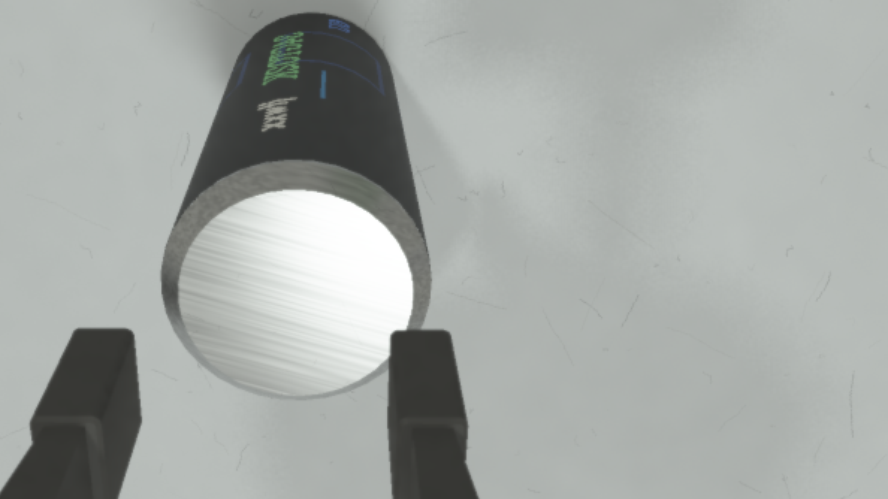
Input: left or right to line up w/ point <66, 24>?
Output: left
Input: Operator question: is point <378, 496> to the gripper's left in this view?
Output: No.
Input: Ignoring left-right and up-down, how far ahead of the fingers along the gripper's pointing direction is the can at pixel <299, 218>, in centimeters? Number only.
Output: 5.1
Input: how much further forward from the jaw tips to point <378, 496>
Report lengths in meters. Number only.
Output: 0.182
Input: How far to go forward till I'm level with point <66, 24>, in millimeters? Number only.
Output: 185
